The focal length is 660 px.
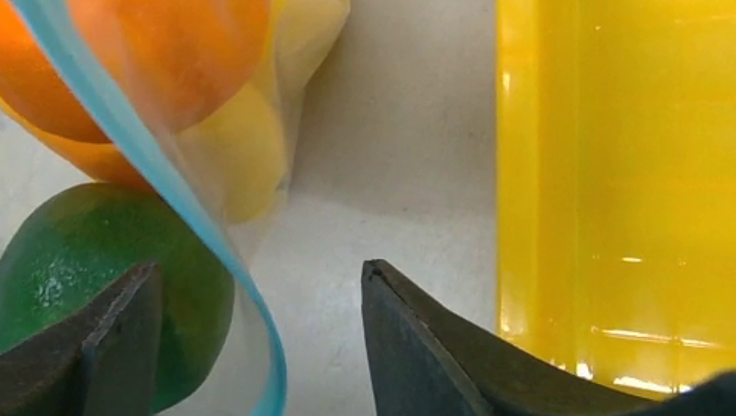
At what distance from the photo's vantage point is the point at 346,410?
30.3cm

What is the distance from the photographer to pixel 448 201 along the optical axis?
0.272 metres

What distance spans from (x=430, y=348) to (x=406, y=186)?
183 millimetres

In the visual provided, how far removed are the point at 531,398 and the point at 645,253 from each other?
183 millimetres

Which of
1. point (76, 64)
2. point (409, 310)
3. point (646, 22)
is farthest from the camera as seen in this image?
point (646, 22)

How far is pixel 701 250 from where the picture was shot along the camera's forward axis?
0.238m

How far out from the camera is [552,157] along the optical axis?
0.709 ft

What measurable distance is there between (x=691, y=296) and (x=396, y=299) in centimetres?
16.0

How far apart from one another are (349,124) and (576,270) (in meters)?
0.106

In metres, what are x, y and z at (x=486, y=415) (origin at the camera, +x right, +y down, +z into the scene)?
(0.012, 0.021, 0.072)

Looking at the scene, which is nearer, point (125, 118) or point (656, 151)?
point (125, 118)

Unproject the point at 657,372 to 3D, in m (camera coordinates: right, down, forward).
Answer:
(0.099, 0.057, 0.248)

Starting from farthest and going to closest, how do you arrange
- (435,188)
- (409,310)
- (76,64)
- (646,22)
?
(435,188), (646,22), (409,310), (76,64)

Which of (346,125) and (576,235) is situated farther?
(346,125)

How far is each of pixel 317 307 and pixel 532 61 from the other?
156 millimetres

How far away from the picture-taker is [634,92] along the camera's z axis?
0.239 metres

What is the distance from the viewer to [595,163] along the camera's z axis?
0.247m

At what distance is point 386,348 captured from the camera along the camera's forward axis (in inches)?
4.56

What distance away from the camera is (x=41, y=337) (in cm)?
9.4

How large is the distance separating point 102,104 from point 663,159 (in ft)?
0.655

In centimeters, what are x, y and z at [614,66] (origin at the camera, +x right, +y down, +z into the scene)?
(8.4, -4.9, 24.0)

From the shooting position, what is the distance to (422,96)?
0.271m
